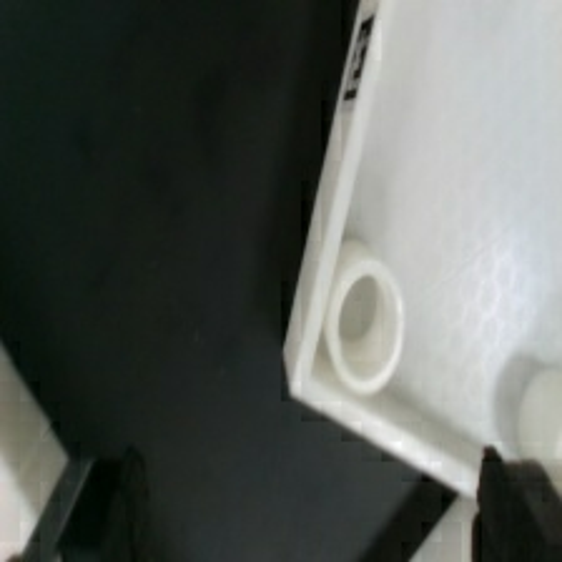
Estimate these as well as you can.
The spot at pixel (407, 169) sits 192 mm from the camera.
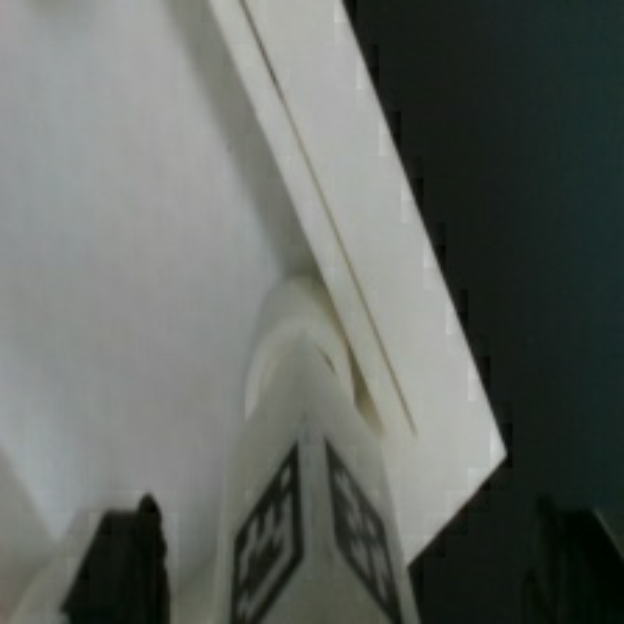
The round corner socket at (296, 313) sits 131 mm from the camera.
